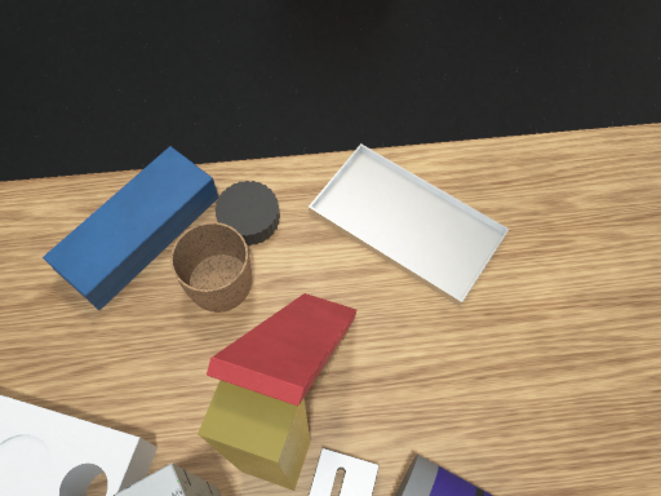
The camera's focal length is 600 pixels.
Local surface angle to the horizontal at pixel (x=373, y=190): 0 deg
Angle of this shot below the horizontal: 64 deg
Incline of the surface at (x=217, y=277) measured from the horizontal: 0 deg
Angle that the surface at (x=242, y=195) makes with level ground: 0 deg
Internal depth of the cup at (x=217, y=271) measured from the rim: 2.0 inches
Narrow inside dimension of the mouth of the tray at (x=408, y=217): 3.1 inches
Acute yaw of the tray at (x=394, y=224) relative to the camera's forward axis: 56 deg
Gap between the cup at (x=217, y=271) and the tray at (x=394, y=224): 2.8 inches
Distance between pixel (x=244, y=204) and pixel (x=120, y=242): 4.1 inches
